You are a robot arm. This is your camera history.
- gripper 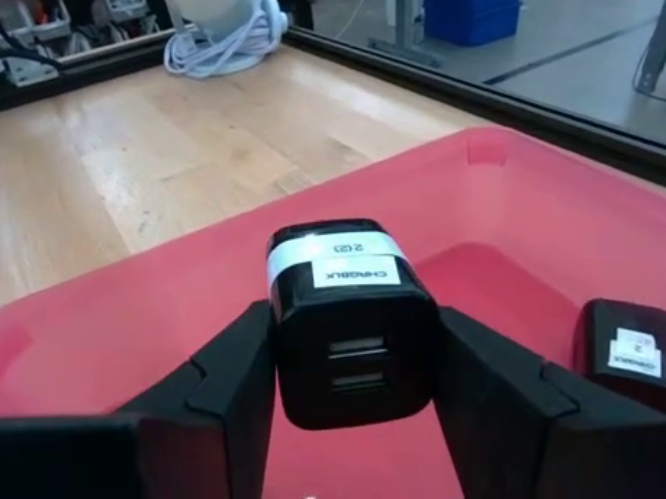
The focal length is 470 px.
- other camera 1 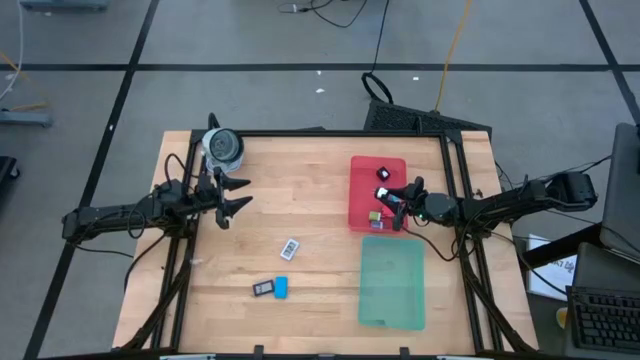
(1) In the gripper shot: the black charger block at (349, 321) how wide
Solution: ~1.3 in
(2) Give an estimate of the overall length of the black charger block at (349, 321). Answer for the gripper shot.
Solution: ~1.9 in
